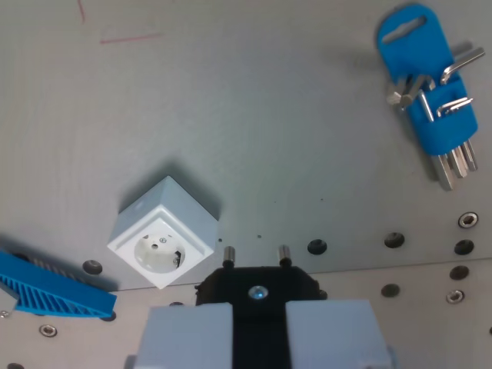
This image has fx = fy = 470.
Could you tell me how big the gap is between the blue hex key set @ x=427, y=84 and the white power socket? 16.9 centimeters
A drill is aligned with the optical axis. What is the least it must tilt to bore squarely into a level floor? 29 deg
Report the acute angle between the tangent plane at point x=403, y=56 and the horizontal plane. 6 deg
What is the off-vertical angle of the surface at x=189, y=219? 1 deg
